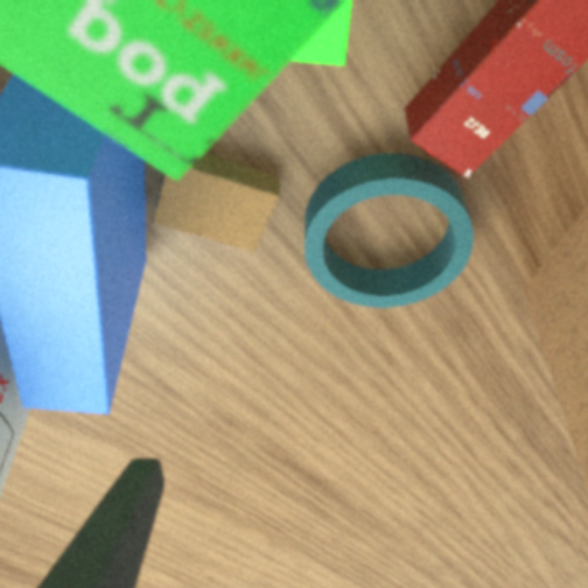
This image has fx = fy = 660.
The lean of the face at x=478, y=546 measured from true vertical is 90 degrees.
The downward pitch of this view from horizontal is 45 degrees.
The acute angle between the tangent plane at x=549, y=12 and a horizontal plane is 0 degrees.
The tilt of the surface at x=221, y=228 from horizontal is 0 degrees.
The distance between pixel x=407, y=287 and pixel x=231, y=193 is 12.2 cm.
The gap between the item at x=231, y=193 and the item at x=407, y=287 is 2.0 cm.
